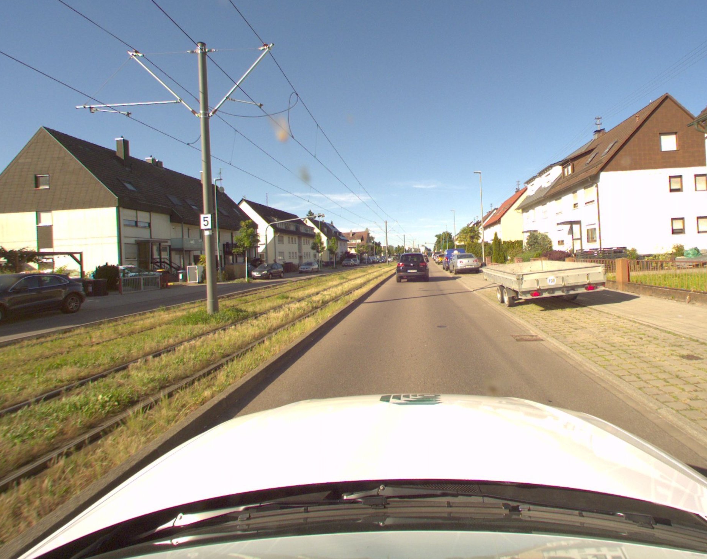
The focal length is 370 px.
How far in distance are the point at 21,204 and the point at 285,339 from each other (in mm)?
35400

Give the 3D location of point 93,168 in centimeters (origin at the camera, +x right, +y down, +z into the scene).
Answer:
(-2033, -887, 3231)

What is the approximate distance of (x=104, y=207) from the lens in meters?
30.9

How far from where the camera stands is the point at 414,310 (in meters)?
10.1

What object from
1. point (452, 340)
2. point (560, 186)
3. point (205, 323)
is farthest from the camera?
point (560, 186)

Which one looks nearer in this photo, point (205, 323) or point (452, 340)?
point (452, 340)

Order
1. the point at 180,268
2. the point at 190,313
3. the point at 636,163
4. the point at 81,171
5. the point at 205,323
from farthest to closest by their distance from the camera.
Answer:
the point at 180,268, the point at 81,171, the point at 636,163, the point at 190,313, the point at 205,323

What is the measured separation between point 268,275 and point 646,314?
30237 millimetres

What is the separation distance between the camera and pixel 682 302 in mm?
7451

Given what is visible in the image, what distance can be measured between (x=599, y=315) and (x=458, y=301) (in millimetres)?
4499

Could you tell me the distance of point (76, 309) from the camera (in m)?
15.9

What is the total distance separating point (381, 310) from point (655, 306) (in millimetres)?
6629

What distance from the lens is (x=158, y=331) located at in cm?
905

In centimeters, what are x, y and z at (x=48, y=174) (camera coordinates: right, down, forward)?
(-2297, -809, 3163)

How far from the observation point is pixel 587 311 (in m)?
7.95

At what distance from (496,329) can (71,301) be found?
16.0 meters

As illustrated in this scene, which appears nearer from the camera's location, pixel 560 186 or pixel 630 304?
pixel 630 304

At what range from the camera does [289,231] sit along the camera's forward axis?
217 ft

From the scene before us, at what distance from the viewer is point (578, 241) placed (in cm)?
2474

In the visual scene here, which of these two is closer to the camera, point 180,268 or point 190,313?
point 190,313

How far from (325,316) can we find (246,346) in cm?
258

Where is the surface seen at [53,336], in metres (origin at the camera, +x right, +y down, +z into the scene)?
(-6.69, 1.23, 9.62)

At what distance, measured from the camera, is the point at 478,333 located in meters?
6.91
